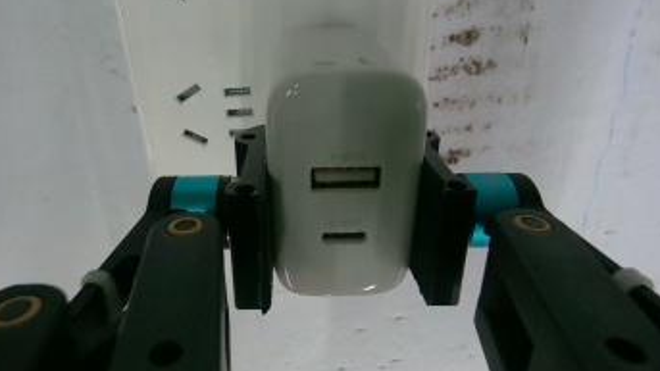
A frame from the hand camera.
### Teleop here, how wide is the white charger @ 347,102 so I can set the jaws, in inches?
1.2 inches.

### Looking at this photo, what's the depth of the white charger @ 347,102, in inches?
3.1 inches.

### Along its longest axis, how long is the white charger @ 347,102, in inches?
2.7 inches.

